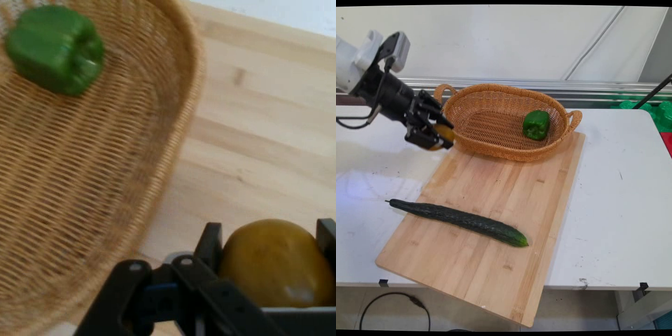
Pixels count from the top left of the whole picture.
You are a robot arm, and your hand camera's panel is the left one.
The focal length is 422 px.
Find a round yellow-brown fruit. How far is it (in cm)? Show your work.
Pixel: (278, 263)
Endpoints: (221, 262), (327, 262)
Size in the image = 327 - 221 = 106 px
Physical size ≈ 4.0 cm
Depth = focal length · physical size / size in the image = 422 · 4.0 / 106 = 15.9 cm
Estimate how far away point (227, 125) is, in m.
0.403
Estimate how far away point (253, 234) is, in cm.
16.6
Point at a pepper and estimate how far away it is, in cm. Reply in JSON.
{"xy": [57, 48], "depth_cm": 36.2}
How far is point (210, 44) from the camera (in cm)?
44.6
